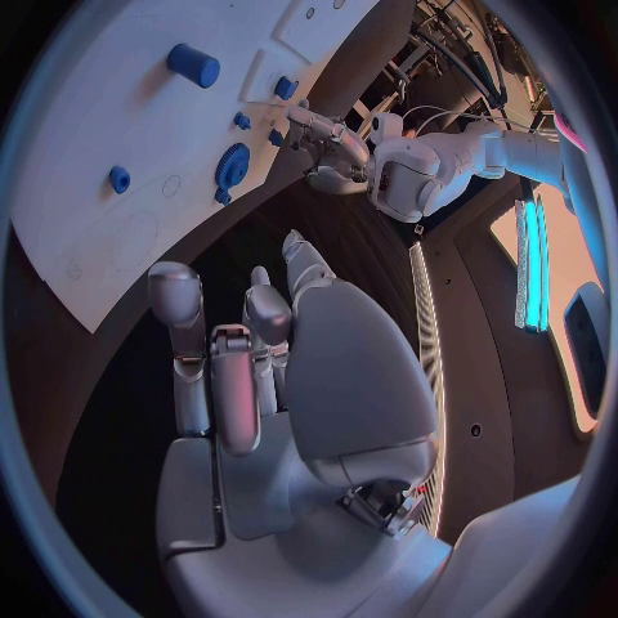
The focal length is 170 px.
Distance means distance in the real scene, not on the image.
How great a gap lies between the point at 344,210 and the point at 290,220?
0.72 meters

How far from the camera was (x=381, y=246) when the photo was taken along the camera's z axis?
162.4 cm

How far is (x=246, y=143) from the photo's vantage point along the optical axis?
20.1cm

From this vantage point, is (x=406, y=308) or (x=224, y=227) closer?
(x=224, y=227)

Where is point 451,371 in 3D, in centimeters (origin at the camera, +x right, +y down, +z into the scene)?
(111.6, 38.4, 100.0)

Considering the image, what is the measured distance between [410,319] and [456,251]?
40.57 inches

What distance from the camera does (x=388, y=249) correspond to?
1736 mm

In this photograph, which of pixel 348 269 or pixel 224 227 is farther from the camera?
pixel 348 269

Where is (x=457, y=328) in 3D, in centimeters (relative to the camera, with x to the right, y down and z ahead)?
(130.7, 14.1, 112.7)

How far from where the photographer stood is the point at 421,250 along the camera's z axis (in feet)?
7.07

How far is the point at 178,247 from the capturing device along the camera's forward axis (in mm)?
228

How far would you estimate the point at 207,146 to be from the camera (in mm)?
143

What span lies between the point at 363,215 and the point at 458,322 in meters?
1.23

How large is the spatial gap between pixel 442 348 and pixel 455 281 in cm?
67.2

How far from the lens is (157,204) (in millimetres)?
130

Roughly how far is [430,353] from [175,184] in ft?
5.57

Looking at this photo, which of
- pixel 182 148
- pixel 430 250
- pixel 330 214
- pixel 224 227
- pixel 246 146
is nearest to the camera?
pixel 182 148

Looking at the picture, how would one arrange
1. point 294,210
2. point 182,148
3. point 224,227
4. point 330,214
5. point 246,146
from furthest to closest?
point 330,214 → point 294,210 → point 224,227 → point 246,146 → point 182,148

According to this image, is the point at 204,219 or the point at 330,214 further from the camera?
the point at 330,214

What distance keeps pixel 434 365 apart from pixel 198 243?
160.2 centimetres

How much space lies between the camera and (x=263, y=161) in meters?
0.29

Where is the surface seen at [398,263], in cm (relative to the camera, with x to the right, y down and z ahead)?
(109.4, -41.8, 181.0)

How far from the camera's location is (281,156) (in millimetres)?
348
